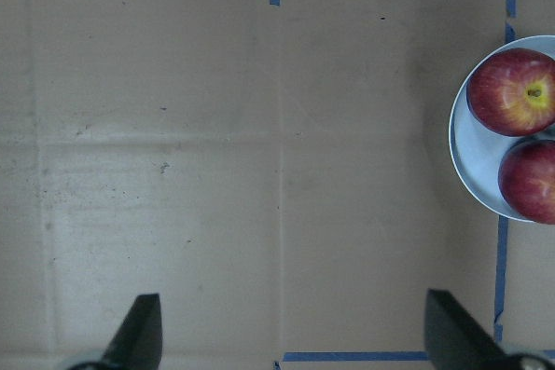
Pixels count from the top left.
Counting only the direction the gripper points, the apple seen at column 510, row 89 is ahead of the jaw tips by 214 mm.
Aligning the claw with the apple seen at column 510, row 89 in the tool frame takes 198 mm right and 85 mm up.
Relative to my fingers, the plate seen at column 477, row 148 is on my right.
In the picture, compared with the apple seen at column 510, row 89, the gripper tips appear lower.
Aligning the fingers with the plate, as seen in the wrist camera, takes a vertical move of 29 mm up.
